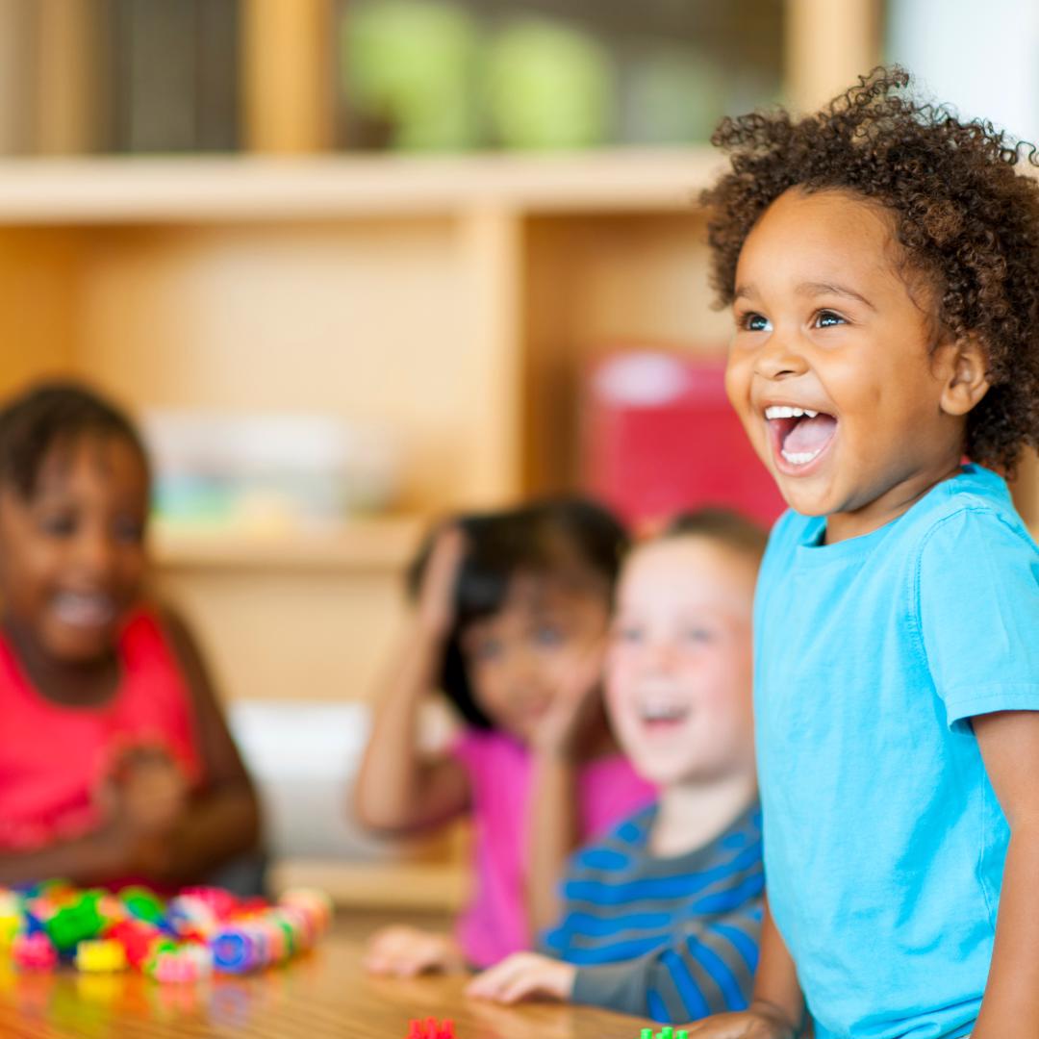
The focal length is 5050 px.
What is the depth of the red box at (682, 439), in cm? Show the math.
Opposite edges: (584, 479), (772, 479)
True size ≈ 14.1 cm
Apparent size = 772 - 584 = 188 px
Distance from the camera = focal length × true size / apparent size = 5050 × 14.1 / 188 = 378.8 cm
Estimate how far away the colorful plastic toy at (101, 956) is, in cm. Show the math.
Opposite edges: (73, 959), (126, 957)
True size ≈ 3.1 cm
Apparent size = √((126 - 73)² + (959 - 957)²) = 53 px
Distance from the camera = focal length × true size / apparent size = 5050 × 3.1 / 53 = 295.4 cm
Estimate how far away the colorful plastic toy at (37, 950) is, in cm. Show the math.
Opposite edges: (11, 952), (57, 952)
True size ≈ 2.7 cm
Apparent size = 57 - 11 = 46 px
Distance from the camera = focal length × true size / apparent size = 5050 × 2.7 / 46 = 296.4 cm
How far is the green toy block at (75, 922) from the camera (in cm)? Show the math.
Opposite edges: (46, 934), (98, 897)
True size ≈ 3.8 cm
Apparent size = √((98 - 46)² + (934 - 897)²) = 64 px
Distance from the camera = focal length × true size / apparent size = 5050 × 3.8 / 64 = 299.8 cm
